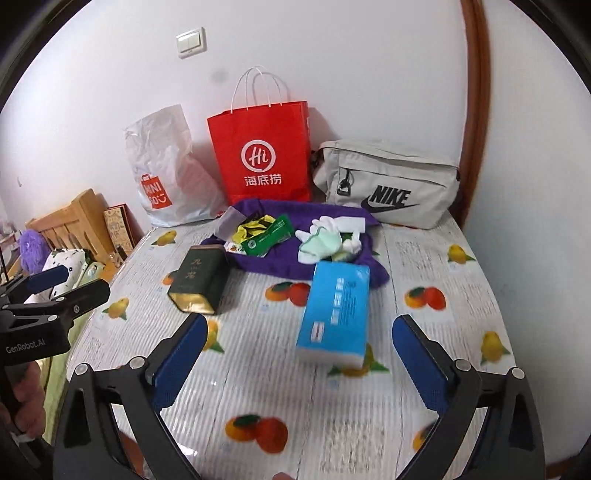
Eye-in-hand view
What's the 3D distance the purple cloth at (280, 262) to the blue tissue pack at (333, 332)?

17.5 cm

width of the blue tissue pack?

8.4 cm

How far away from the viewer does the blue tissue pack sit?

26.9 cm

